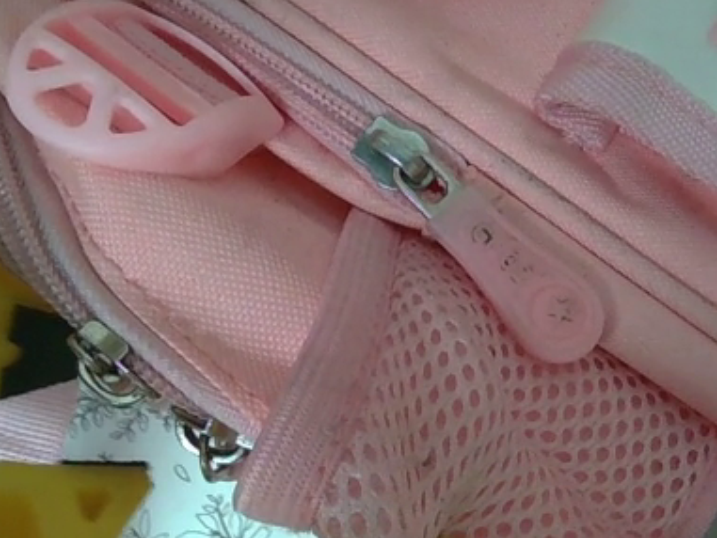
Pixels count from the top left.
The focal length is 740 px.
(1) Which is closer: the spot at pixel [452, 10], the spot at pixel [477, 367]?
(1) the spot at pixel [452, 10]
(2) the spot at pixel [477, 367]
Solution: (2) the spot at pixel [477, 367]
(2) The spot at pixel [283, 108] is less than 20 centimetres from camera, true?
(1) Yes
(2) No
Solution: (1) Yes
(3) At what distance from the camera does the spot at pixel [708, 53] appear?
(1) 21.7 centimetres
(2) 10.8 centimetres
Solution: (2) 10.8 centimetres
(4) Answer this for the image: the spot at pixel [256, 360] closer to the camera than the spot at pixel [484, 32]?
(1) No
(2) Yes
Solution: (2) Yes
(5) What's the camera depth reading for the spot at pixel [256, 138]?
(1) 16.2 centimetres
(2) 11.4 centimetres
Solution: (2) 11.4 centimetres
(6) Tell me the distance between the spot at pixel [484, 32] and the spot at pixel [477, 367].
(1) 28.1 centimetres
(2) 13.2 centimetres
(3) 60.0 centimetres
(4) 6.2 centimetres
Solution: (4) 6.2 centimetres
